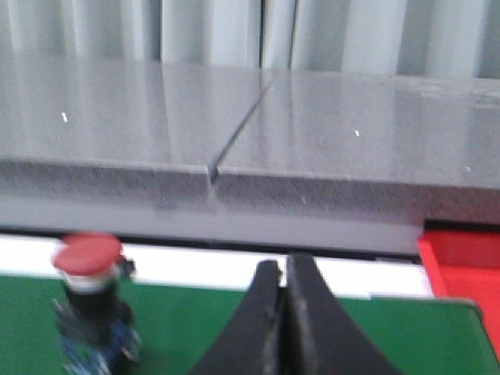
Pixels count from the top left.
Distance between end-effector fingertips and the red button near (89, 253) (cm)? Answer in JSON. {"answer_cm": 20.1}
